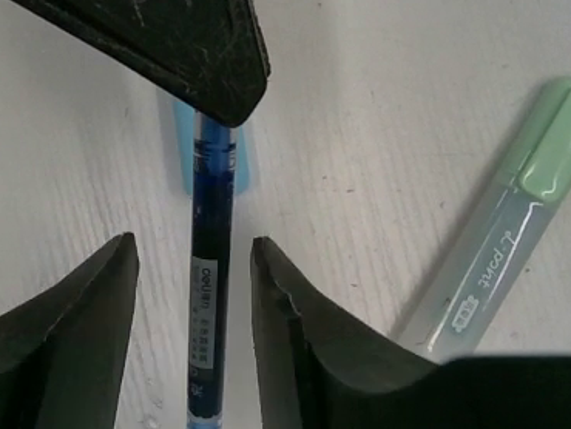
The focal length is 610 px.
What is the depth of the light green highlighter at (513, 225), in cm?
19.4
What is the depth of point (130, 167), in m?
0.23
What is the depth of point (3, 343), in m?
0.08
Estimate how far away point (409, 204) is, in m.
0.22
